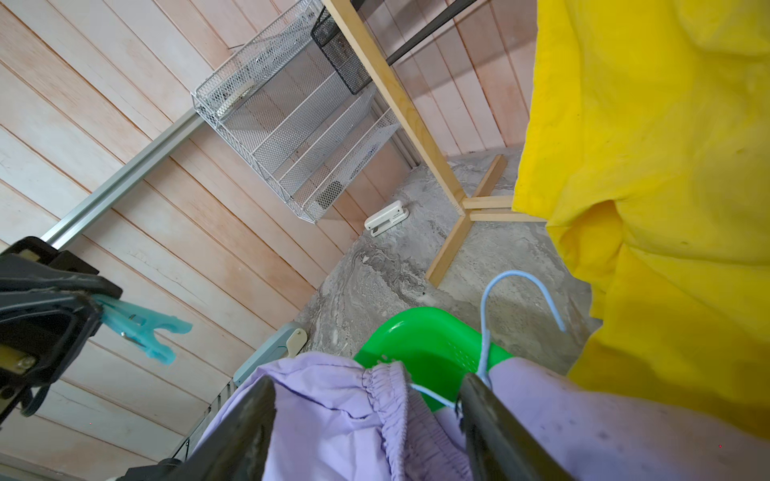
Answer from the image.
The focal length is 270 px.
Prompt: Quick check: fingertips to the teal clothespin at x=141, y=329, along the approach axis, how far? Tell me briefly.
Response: About 0.057 m, forward only.

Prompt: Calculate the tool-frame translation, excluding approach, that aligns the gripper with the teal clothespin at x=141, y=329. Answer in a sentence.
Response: It's 0.138 m to the left and 0.030 m down.

